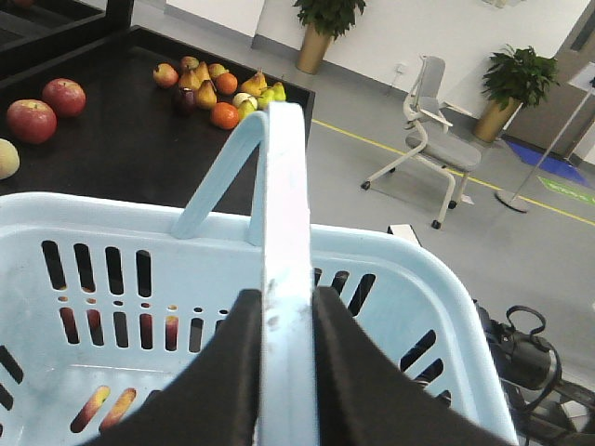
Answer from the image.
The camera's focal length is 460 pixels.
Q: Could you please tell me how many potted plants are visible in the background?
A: Two
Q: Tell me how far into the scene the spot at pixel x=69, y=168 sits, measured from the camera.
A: 0.959 meters
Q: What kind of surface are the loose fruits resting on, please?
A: A black tabletop
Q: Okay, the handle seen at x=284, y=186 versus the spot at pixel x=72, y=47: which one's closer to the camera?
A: the handle seen at x=284, y=186
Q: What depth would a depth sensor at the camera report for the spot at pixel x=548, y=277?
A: 3.079 meters
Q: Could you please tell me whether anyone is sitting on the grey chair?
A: No, it's empty
